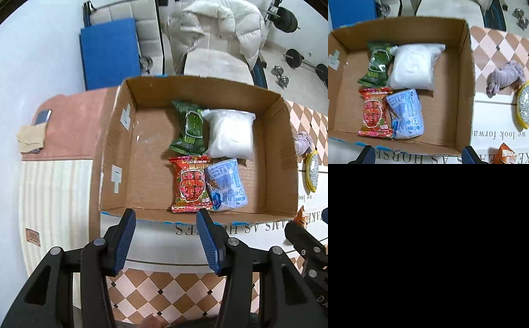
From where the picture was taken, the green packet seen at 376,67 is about thirty centimetres away.
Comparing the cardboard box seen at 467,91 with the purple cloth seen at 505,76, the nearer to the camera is the cardboard box.
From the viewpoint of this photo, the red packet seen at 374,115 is twenty-eight centimetres away.
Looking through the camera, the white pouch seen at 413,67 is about twenty-eight centimetres away.
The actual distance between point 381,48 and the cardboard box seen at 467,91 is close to twenty-two centimetres.
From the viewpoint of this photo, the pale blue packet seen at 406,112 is twenty-seven centimetres away.
